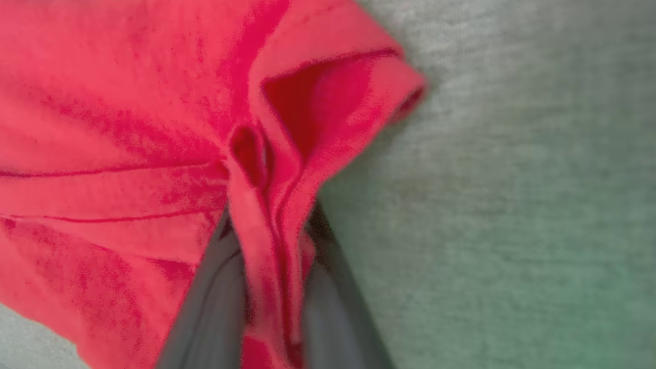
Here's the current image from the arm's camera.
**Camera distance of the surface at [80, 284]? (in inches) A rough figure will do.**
Roughly 5 in.

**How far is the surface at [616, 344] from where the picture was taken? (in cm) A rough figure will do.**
Roughly 9 cm.

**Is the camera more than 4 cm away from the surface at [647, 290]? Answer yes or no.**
Yes.

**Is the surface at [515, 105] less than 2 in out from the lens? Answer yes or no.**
No.

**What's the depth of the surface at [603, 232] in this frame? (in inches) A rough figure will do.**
Roughly 3 in.

